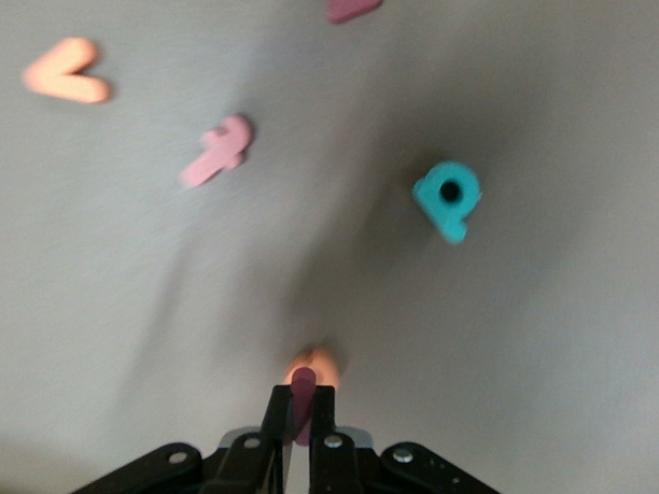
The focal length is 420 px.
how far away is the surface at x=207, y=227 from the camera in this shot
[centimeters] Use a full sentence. From where the picture was taken, the surface at x=207, y=227 is about 18.3 centimeters away.
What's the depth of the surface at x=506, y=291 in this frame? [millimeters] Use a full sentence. Measured from the camera, the surface at x=506, y=291 is 202 millimeters away.
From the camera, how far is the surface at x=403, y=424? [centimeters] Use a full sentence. Seen from the camera, the surface at x=403, y=424 lies at a depth of 21.6 centimeters.
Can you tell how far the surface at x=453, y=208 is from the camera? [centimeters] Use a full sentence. Relative to the camera, the surface at x=453, y=208 sits at a depth of 18.2 centimeters.
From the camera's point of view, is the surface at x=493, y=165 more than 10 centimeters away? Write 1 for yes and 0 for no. 1
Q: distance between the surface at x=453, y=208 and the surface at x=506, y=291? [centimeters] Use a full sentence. distance from the surface at x=453, y=208 to the surface at x=506, y=291 is roughly 5.4 centimeters
